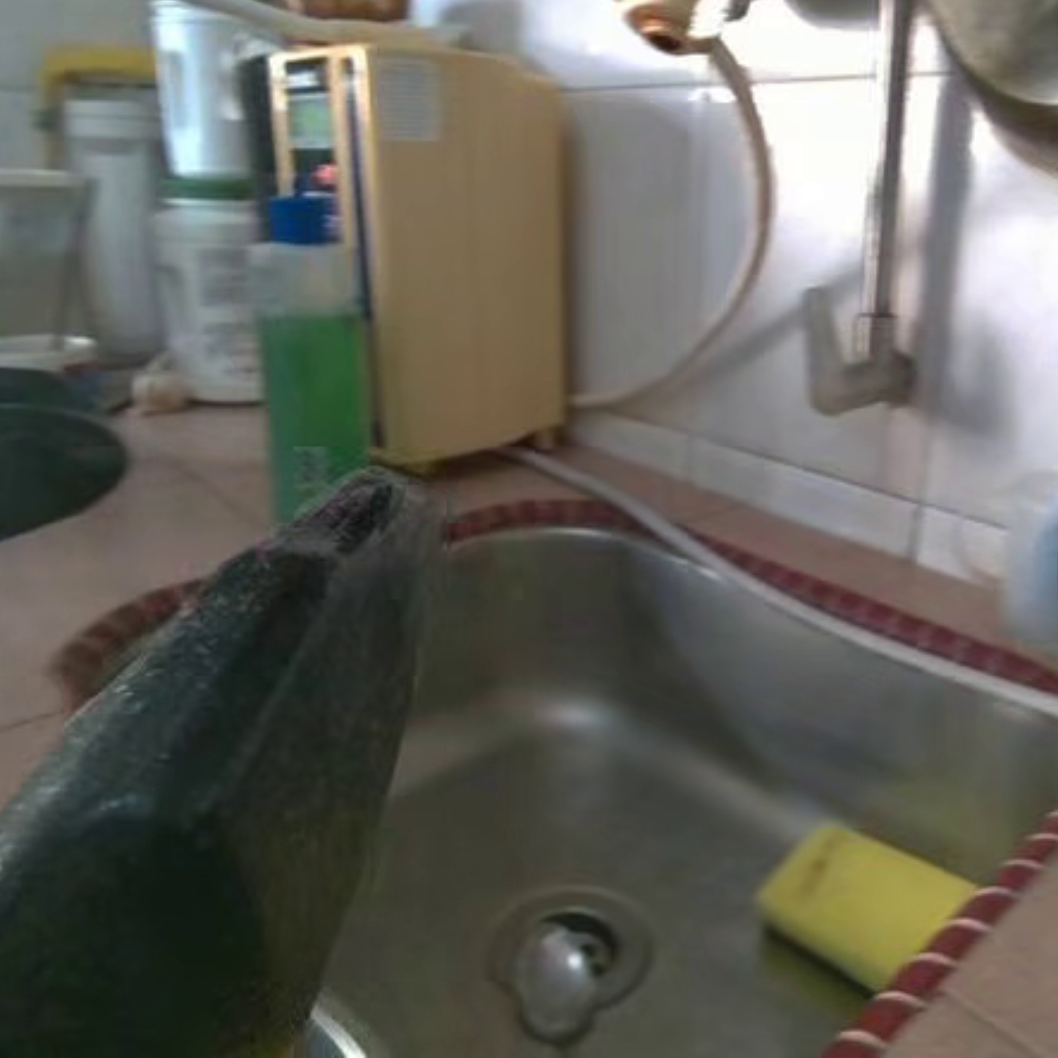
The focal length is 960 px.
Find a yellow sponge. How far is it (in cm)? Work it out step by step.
Pixel: (863, 903)
Endpoints: (825, 958), (893, 848)
Span in pixels = √((893 − 825)² + (958 − 848)²) = 129 px
Physical span ≈ 6.5 cm
Depth = focal length × physical span ÷ span in pixels = 960 × 6.5 ÷ 129 = 48.4 cm
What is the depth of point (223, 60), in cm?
76.1
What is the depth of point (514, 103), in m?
0.648
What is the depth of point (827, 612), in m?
0.513
